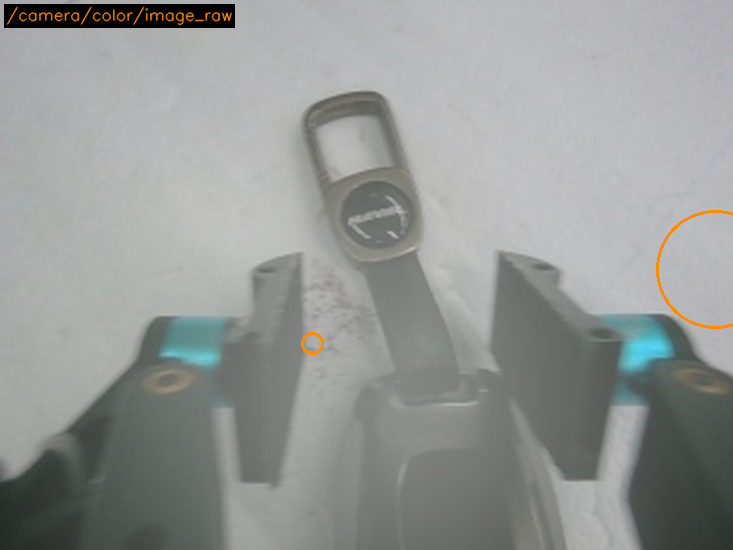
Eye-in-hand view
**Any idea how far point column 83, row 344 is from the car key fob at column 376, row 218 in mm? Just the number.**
69

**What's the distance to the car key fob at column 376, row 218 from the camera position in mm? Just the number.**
106

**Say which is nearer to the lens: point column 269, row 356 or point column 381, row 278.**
point column 269, row 356

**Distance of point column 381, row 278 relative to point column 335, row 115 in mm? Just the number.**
43

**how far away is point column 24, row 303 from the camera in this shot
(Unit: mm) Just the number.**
107

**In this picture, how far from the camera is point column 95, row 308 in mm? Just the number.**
107

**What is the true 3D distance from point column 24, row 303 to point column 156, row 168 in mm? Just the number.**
42

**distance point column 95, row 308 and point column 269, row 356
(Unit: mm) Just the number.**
61

